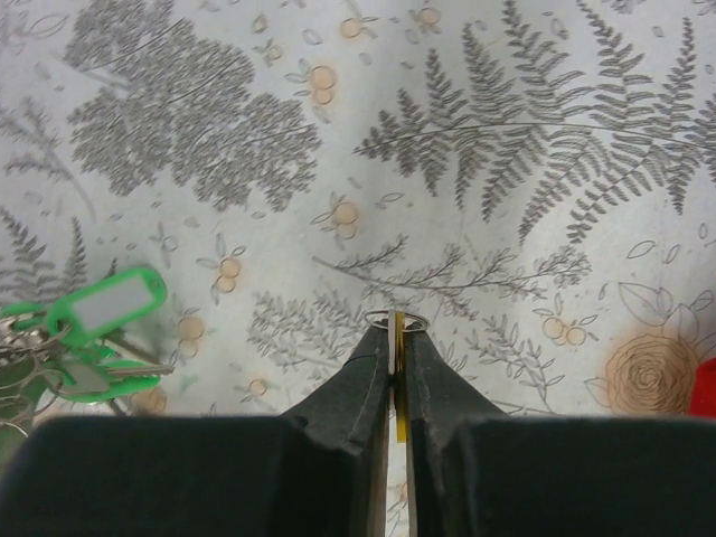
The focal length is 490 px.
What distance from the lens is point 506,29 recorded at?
0.649 feet

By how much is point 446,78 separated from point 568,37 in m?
0.05

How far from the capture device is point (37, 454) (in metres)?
0.03

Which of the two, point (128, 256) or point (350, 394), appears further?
point (128, 256)

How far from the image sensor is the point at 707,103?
185 millimetres

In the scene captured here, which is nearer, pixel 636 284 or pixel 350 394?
pixel 350 394

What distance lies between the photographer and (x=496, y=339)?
0.21 meters

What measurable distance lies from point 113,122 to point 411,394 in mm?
212

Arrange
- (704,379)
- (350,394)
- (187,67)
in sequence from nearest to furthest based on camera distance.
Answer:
(350,394), (704,379), (187,67)

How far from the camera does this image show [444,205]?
0.21 m

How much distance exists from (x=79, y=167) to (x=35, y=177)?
0.02 meters

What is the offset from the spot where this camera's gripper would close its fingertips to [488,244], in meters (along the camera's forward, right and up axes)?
(0.059, 0.045, 0.031)

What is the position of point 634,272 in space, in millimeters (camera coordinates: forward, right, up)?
(197, 119, -2)

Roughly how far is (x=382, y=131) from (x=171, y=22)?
10.8 cm

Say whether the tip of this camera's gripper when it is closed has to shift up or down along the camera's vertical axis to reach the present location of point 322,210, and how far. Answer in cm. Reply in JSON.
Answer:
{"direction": "up", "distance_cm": 4.6}

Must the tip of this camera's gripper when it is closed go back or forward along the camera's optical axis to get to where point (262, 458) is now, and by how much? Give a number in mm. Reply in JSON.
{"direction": "back", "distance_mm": 117}

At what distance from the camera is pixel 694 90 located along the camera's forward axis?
18.6 centimetres

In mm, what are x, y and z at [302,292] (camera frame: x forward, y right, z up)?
(226, -25, -11)

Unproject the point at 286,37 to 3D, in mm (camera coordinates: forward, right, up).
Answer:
(216, -31, 101)

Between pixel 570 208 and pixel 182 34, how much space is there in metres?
0.19

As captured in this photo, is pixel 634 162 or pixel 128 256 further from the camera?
pixel 128 256

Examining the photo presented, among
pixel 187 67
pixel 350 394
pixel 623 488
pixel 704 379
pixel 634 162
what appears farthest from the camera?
pixel 187 67

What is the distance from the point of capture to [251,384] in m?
0.24

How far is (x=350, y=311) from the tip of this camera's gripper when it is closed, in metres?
0.08

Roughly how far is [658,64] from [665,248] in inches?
3.00

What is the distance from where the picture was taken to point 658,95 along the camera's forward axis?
0.619 ft

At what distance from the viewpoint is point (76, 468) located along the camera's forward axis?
0.108ft
